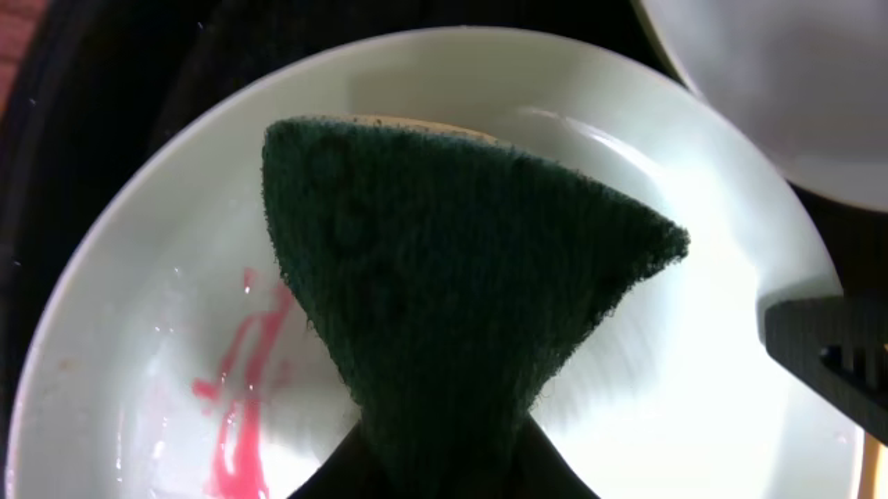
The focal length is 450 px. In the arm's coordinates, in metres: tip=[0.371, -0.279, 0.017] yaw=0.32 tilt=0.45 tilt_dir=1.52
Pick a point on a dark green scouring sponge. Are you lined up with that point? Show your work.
Dark green scouring sponge: pixel (464, 255)
Going straight down, the gripper lands at: (442, 409)
Error right in the picture ≈ -0.002 m
Error up in the picture ≈ 0.034 m
Picture right, in the arm's axes = (cos(yaw), sin(yaw)) = (cos(0.32), sin(0.32)) = (0.949, 0.315)
Picture up, in the arm's axes = (-sin(yaw), cos(yaw)) = (-0.315, 0.949)
Move = error right · picture right + error up · picture up = -0.002 · (0.949, 0.315) + 0.034 · (-0.315, 0.949) = (-0.013, 0.032) m
Goal = tip + move = (0.371, -0.279) + (-0.013, 0.032) = (0.358, -0.247) m
Length of the move = √((-0.013)² + 0.032²) = 0.035 m
Lined up (within 0.02 m)? 0.035 ≥ 0.02, so no
